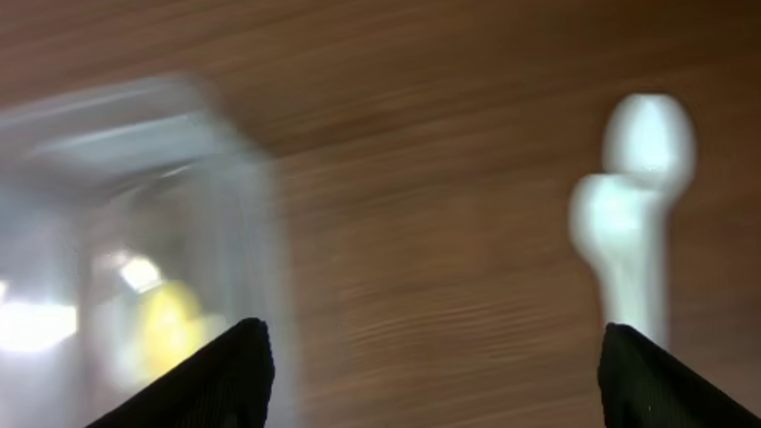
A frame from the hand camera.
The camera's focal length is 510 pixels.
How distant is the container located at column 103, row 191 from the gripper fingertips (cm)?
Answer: 30.8 cm
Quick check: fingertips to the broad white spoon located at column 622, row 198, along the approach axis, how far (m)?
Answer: 0.189 m
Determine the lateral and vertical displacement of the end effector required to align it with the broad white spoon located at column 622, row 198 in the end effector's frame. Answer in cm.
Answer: Right: 10.8 cm, down: 7.3 cm
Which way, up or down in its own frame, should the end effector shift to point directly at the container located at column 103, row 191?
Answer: Down
